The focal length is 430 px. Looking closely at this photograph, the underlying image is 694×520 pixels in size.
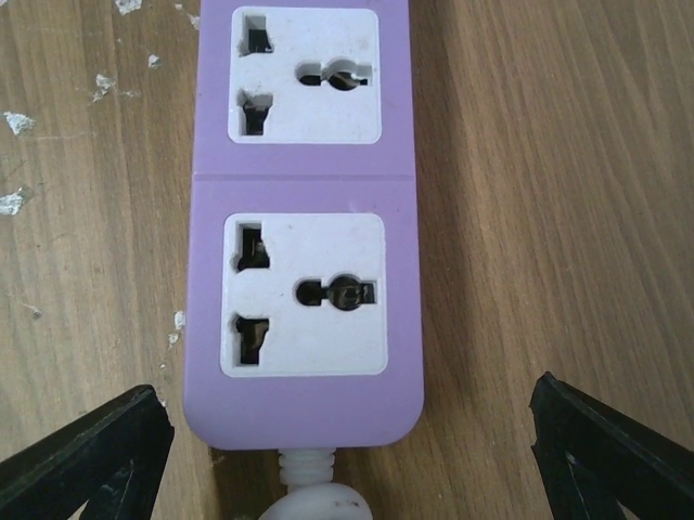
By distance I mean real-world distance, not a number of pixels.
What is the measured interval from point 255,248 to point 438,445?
0.073m

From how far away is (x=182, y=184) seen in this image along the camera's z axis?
0.121m

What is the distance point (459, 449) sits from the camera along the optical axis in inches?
4.52

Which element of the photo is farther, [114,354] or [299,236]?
[114,354]

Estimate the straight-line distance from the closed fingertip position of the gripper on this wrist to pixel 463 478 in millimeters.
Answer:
44

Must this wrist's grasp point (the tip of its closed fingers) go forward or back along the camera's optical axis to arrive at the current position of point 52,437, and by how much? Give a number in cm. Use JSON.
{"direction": "back", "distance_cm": 2.8}

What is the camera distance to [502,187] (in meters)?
0.127

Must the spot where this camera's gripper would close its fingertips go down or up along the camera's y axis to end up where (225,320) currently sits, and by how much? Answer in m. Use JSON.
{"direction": "up", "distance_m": 0.021}

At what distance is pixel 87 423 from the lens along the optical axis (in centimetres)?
7.3

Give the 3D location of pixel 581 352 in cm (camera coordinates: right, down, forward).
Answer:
(6.7, 2.6, 12.1)

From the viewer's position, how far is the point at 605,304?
123 mm

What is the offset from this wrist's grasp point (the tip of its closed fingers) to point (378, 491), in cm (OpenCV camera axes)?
(0.8, 2.8, 1.6)

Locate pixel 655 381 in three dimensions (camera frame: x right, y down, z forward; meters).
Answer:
(0.088, 0.035, 0.120)

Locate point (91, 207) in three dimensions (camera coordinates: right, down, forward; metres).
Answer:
(-0.073, -0.015, 0.119)

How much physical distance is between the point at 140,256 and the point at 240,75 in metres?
0.057

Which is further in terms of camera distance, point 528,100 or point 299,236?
point 528,100

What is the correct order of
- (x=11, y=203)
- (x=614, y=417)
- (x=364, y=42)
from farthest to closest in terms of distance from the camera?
(x=11, y=203)
(x=364, y=42)
(x=614, y=417)

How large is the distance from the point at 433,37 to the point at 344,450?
0.413 feet

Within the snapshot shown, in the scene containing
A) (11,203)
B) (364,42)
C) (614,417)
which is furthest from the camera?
(11,203)

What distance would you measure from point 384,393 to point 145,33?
12.6 cm

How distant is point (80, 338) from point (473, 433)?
11.0cm

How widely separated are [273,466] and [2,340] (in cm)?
8.0

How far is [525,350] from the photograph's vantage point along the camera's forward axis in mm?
120

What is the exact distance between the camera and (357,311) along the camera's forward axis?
0.088 meters

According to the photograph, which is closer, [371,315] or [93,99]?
[371,315]

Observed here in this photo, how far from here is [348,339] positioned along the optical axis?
87 millimetres

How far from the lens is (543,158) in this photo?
129mm
